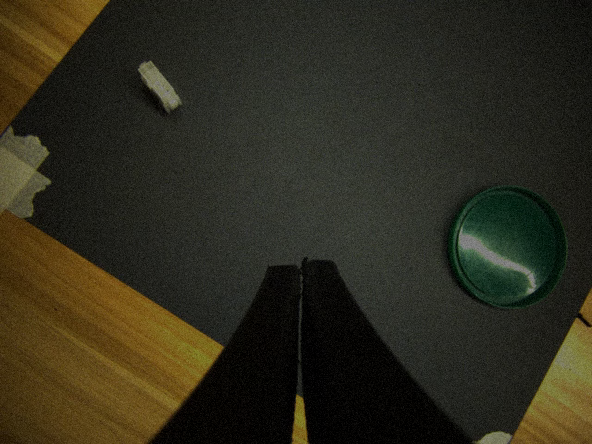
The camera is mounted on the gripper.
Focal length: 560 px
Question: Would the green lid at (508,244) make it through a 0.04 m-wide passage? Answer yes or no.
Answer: no

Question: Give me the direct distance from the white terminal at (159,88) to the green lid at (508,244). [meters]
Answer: About 0.248 m.

